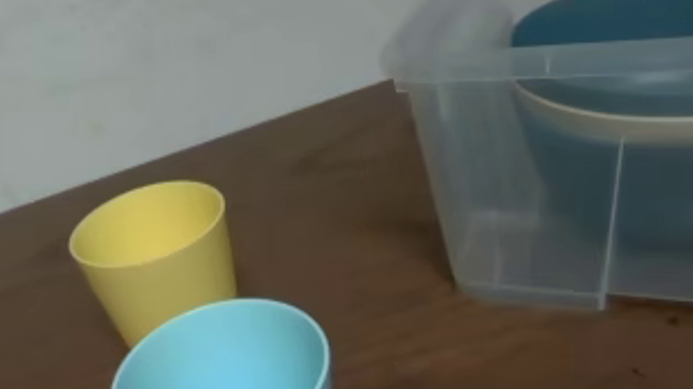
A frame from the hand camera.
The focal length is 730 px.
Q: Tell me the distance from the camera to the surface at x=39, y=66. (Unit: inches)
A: 22.9
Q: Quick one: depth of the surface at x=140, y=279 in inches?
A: 13.0
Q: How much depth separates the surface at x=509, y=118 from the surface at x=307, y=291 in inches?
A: 3.9
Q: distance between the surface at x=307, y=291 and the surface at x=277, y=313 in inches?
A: 6.0
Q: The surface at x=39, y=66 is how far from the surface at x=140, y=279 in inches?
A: 13.2
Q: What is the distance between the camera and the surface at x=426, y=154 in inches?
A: 14.2
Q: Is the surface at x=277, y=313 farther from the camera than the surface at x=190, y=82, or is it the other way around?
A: surface at x=190, y=82
